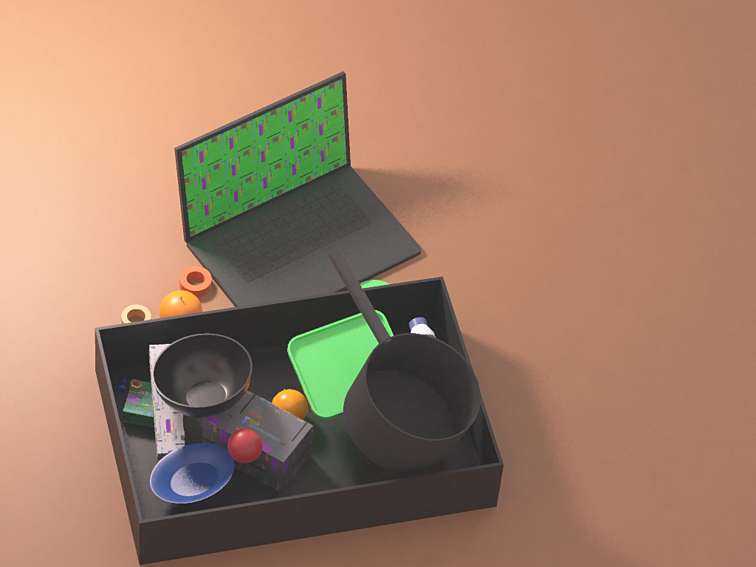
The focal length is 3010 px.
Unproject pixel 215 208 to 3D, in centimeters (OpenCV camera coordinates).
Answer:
(-28.5, -13.1, 527.4)

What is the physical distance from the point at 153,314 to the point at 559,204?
2.524 ft

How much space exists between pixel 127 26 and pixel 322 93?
0.528m

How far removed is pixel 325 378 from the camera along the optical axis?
500.9 centimetres

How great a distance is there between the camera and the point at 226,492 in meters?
4.964

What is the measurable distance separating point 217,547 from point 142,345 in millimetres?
400

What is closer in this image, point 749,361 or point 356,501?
point 356,501

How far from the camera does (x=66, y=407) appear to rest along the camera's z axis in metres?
5.055

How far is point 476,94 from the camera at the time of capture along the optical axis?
556.3cm

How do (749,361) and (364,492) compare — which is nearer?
(364,492)

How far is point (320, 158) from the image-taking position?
536.1cm

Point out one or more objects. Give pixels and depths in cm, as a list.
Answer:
- ball (244, 445): 486.5 cm

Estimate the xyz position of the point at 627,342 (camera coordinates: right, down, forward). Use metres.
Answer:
(0.433, 0.103, 5.219)

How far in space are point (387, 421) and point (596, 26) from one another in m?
1.209

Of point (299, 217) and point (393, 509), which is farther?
point (299, 217)

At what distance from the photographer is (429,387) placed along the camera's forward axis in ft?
16.402

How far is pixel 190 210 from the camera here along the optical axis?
17.196 feet

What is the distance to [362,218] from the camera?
17.526 ft
